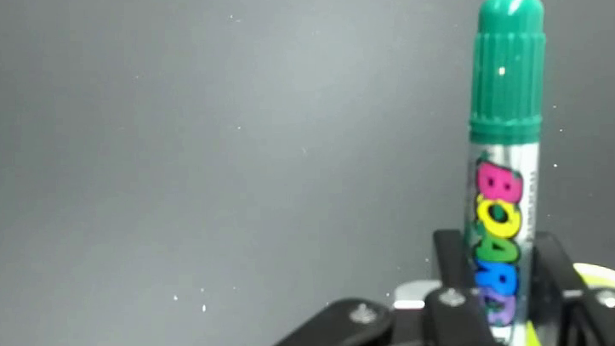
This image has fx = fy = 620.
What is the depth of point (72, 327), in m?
0.257
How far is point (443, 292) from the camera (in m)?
0.130
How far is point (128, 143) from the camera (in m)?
0.303
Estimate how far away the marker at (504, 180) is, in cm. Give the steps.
Actual span ~ 1.7 cm
Opposite edges: (469, 179), (537, 182)
Span in the image = sqrt((537 - 469)**2 + (182 - 179)**2) = 68 px
Distance from the camera = focal length * actual span / span in the image = 620 * 1.7 / 68 = 15.5 cm
